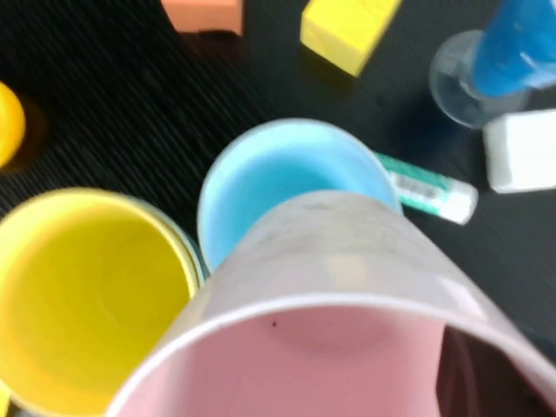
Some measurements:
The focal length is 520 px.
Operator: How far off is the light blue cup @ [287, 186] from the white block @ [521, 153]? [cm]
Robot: The vector from the white block @ [521, 153] to the light blue cup @ [287, 186] has a length of 12.1 cm.
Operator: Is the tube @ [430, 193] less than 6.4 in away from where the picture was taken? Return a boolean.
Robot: False
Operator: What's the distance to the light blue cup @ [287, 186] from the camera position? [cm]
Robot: In this image, the depth of the light blue cup @ [287, 186] is roughly 26.5 cm.
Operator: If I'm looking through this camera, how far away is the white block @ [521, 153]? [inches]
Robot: In this image, the depth of the white block @ [521, 153] is roughly 10.7 in.
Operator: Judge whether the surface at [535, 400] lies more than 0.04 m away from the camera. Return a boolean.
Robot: True
